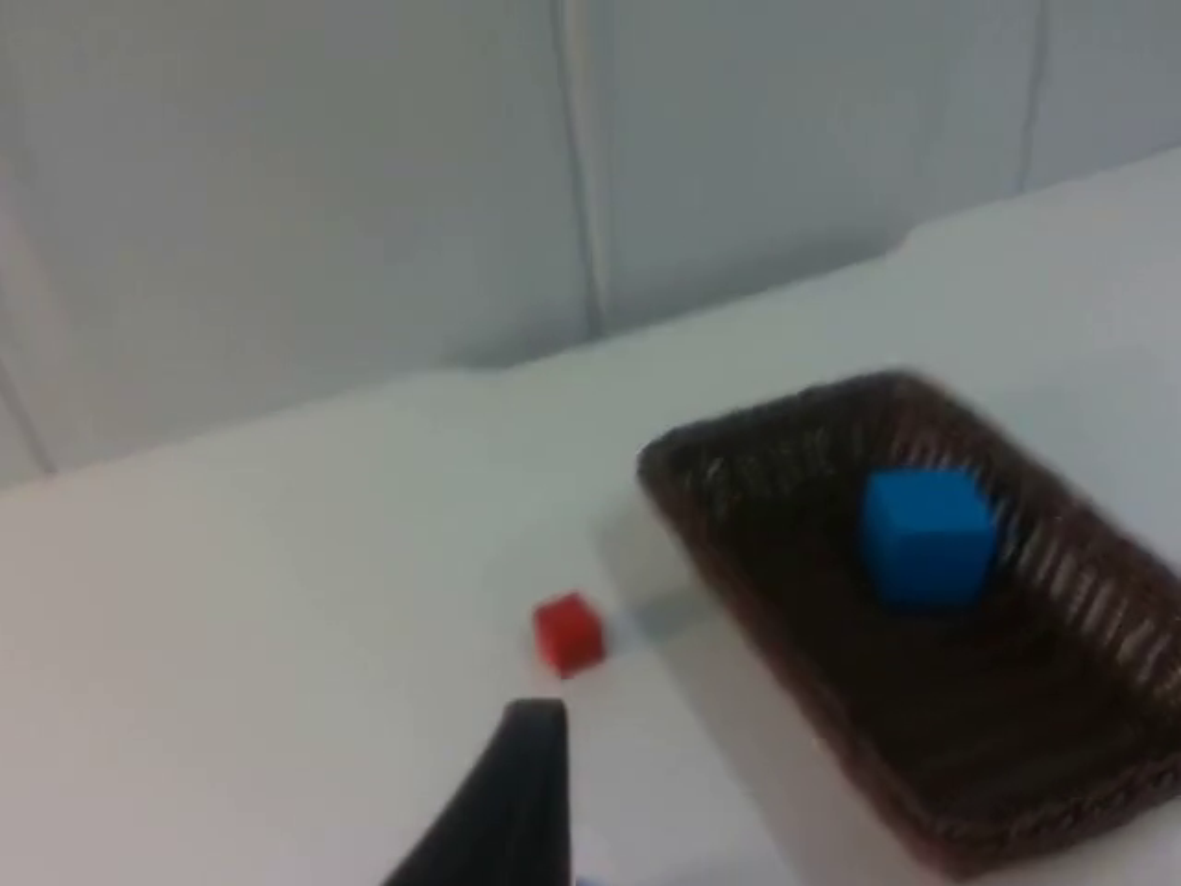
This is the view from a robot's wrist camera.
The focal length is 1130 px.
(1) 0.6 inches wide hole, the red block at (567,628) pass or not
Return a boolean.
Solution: False
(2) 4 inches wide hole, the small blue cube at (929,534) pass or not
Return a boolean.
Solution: True
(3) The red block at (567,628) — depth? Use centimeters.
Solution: Roughly 56.9 centimeters from the viewpoint.
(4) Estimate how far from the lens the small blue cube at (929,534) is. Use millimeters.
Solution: That's 552 millimeters.
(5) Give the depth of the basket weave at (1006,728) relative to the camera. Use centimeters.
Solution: The depth is 52.6 centimeters.
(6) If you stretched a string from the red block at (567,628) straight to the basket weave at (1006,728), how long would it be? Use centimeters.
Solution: approx 21.2 centimeters
